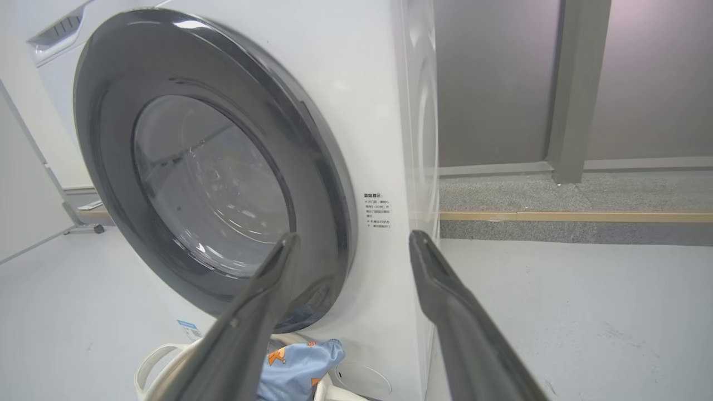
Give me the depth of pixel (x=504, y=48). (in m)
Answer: about 1.017 m
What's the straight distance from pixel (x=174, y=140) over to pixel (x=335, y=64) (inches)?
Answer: about 12.4 in
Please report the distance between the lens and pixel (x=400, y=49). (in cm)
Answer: about 27.9 cm
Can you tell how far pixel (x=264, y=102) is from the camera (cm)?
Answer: about 29.2 cm
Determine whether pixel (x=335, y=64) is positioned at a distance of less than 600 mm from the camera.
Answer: yep
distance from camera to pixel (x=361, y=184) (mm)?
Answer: about 334 mm
